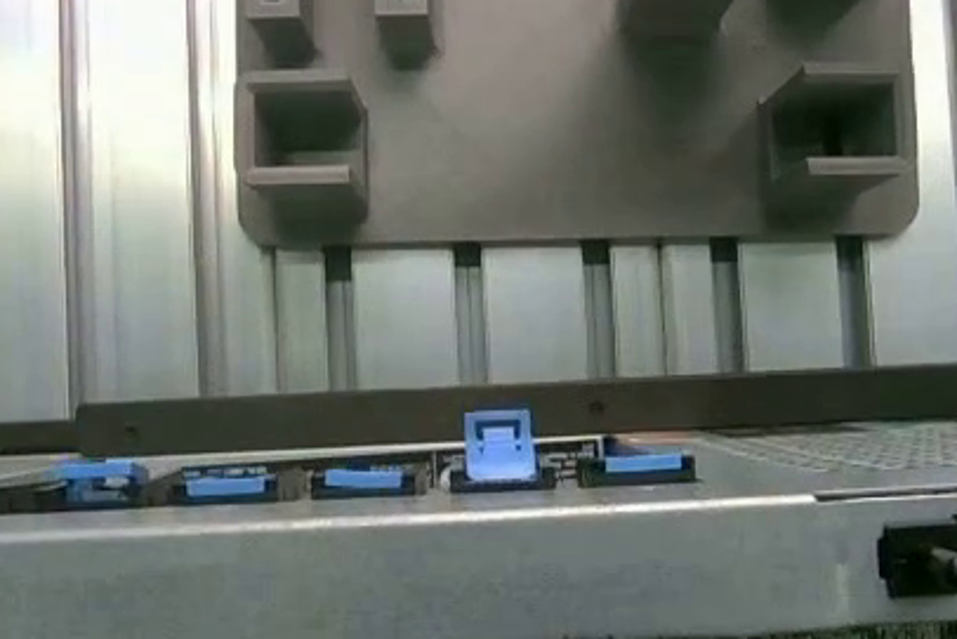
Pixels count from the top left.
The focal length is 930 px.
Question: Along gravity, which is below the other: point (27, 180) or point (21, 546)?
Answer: Point (27, 180).

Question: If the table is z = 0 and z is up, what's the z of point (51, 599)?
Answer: About 16.8 centimetres.

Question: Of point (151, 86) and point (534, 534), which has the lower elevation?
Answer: Point (151, 86).

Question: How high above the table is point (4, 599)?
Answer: About 16.8 centimetres.

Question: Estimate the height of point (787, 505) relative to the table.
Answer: About 16.9 centimetres.

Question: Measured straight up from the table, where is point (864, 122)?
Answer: About 3.2 centimetres.

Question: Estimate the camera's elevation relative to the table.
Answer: About 28.4 centimetres.

